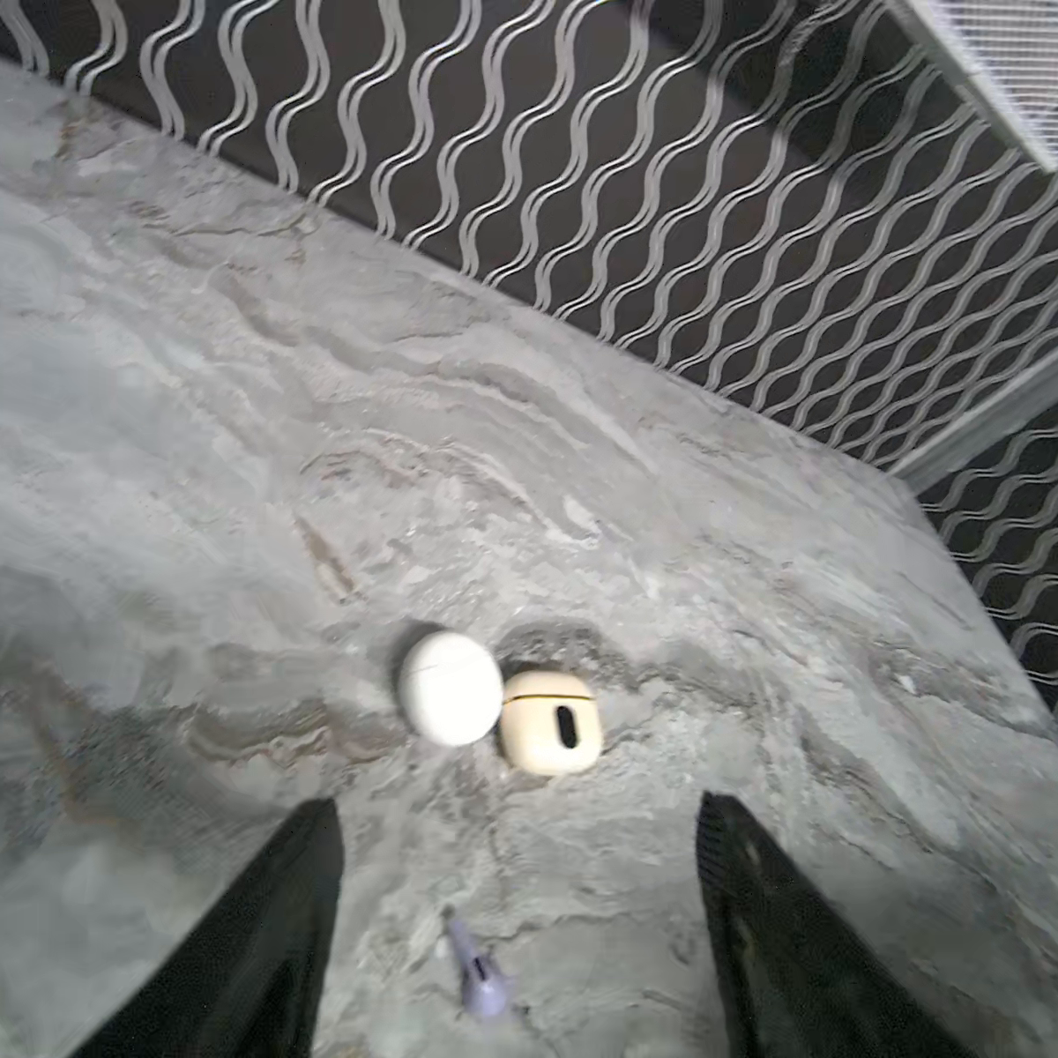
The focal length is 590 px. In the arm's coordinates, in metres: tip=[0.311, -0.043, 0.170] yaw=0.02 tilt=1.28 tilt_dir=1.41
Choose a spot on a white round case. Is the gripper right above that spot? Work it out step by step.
White round case: at (450, 687)
Going straight down, the gripper lands at: (270, 979)
Offset right in the image ≈ 0.047 m
Offset up in the image ≈ 0.098 m
Image right, in the arm's axes = (cos(yaw), sin(yaw)) = (cos(0.02), sin(0.02)) = (1.000, 0.020)
Image up, in the arm's axes = (-sin(yaw), cos(yaw)) = (-0.020, 1.000)
Move = offset right × image right + offset up × image up = 0.047 × (1.000, 0.020) + 0.098 × (-0.020, 1.000) = (0.045, 0.099) m
Target = tip + move = (0.311, -0.043) + (0.045, 0.099) = (0.356, 0.056) m
Distance to move = √(0.045² + 0.099²) = 0.109 m
Lined up (within 0.02 m)? 0.109 ≥ 0.02, so no
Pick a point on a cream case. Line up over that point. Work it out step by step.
Cream case: at (550, 724)
Going straight down, the gripper lands at: (270, 979)
Offset right in the image ≈ 0.097 m
Offset up in the image ≈ 0.092 m
Image right, in the arm's axes = (cos(yaw), sin(yaw)) = (cos(0.02), sin(0.02)) = (1.000, 0.020)
Image up, in the arm's axes = (-sin(yaw), cos(yaw)) = (-0.020, 1.000)
Move = offset right × image right + offset up × image up = 0.097 × (1.000, 0.020) + 0.092 × (-0.020, 1.000) = (0.095, 0.094) m
Target = tip + move = (0.311, -0.043) + (0.095, 0.094) = (0.406, 0.051) m
Distance to move = √(0.095² + 0.094²) = 0.134 m
Lined up to begin with (within 0.02 m)? 0.134 ≥ 0.02, so no
